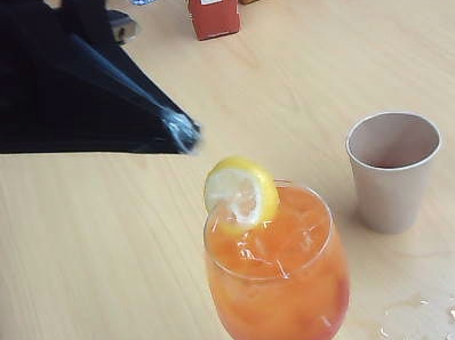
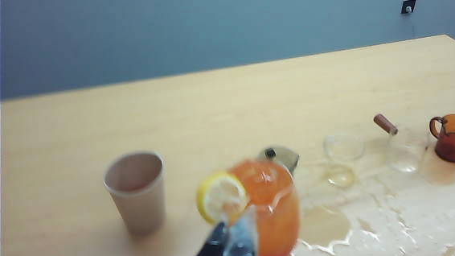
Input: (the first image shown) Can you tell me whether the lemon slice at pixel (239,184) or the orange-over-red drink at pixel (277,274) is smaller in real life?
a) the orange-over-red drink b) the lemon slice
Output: b)
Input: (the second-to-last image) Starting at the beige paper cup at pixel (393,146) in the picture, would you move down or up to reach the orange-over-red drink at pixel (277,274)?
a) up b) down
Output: b)
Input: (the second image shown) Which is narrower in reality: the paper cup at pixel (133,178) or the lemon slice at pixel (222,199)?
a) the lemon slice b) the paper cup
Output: a)
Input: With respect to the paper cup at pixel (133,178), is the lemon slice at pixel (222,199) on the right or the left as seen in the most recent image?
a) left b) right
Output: b)
